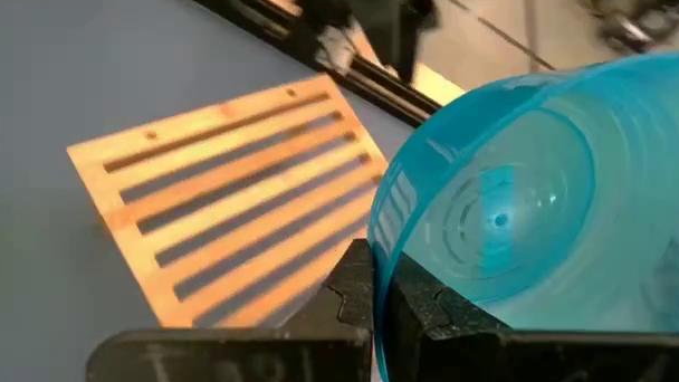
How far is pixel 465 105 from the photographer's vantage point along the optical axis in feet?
0.325

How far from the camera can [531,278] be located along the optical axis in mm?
151

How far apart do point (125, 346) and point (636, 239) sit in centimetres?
18.0

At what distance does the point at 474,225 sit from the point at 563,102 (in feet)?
0.171

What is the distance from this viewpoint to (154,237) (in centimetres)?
26.2

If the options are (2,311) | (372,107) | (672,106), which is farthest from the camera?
(372,107)

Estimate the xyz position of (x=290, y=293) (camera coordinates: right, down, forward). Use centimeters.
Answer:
(-3.6, 7.5, 26.6)

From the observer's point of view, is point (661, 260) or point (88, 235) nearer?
point (661, 260)

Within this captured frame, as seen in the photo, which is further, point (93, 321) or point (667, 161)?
point (93, 321)

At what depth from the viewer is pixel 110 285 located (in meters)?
0.382

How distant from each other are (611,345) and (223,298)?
0.871 feet

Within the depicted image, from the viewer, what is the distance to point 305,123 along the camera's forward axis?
36.4cm

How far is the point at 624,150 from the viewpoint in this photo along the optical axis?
132mm

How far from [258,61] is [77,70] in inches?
10.28

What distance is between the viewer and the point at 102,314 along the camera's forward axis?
0.368 metres

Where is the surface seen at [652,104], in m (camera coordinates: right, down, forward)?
(0.103, -0.028, 0.119)

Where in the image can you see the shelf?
(235, 192)

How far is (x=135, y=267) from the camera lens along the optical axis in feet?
0.818
